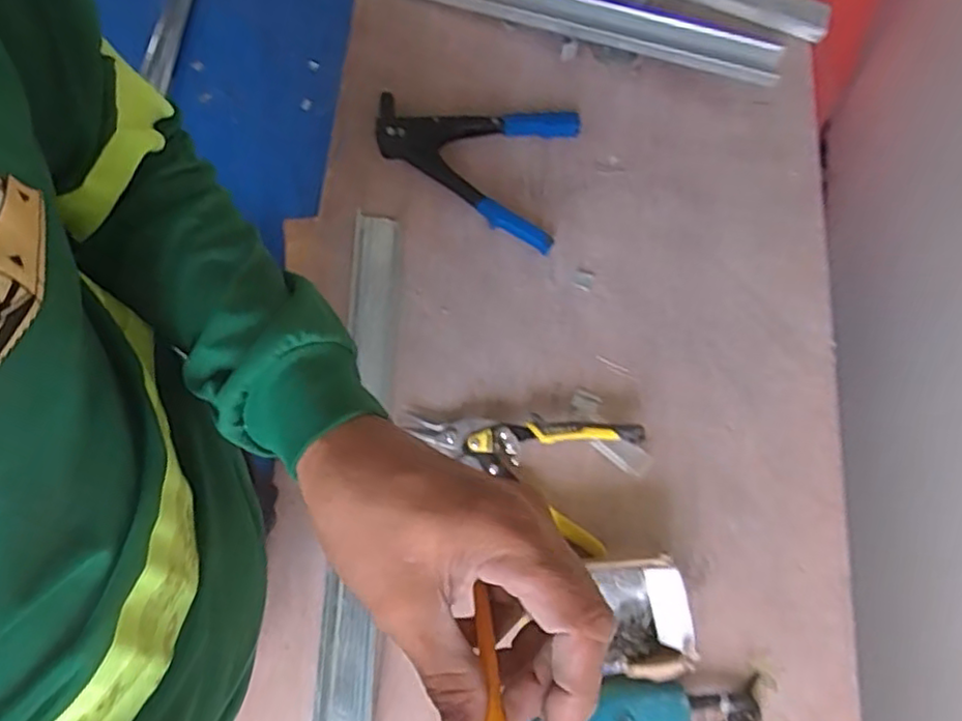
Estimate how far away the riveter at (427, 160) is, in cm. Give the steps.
Edge pixels: (382, 93), (575, 138)
True size ~ 23.2 cm
Apparent size = sqrt((575 - 382)**2 + (138 - 93)**2) = 198 px
Focal length ~ 670 px
Depth = focal length * true size / apparent size = 670 * 23.2 / 198 = 78.5 cm
